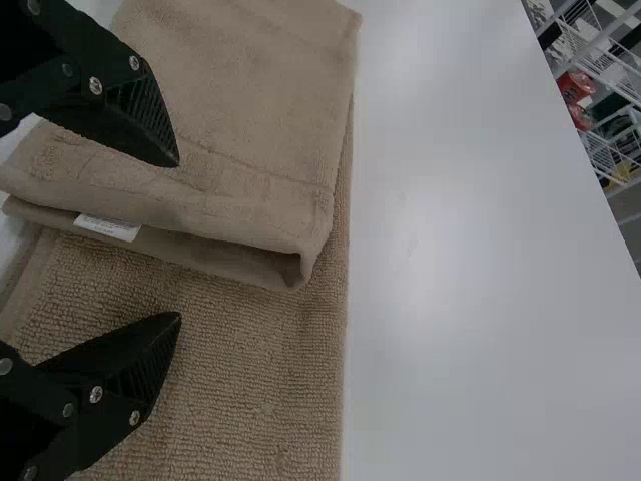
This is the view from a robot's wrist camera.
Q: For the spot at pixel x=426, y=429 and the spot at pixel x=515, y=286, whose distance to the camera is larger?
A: The farther one is the spot at pixel x=515, y=286.
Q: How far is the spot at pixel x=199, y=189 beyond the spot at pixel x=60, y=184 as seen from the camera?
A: It's 1.3 in farther away.
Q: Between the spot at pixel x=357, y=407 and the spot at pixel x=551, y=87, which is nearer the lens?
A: The spot at pixel x=357, y=407, it seems.
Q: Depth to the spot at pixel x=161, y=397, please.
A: I'd say 6.8 in.
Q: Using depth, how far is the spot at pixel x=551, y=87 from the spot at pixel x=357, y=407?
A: ~22.1 in
